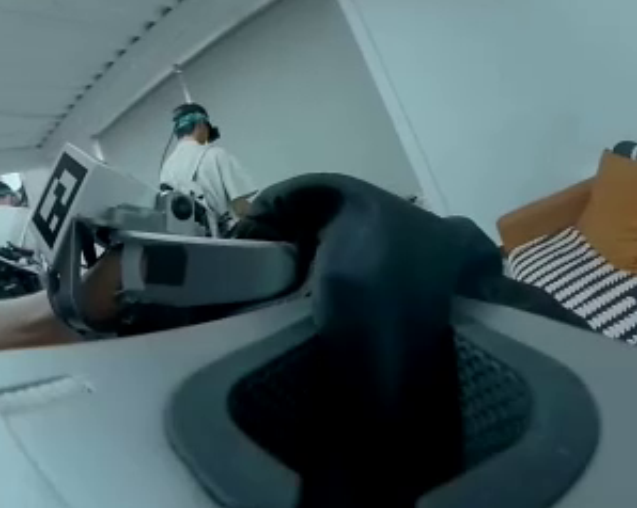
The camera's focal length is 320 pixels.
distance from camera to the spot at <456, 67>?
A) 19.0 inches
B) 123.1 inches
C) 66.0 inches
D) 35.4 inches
C
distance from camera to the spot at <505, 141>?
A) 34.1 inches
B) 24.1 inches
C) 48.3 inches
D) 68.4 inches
D
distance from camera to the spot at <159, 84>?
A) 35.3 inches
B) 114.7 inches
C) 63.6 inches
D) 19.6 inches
B
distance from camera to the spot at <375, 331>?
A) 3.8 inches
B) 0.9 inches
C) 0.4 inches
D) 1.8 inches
A
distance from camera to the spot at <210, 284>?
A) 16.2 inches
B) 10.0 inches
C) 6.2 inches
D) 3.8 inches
C
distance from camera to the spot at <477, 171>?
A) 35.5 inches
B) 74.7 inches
B
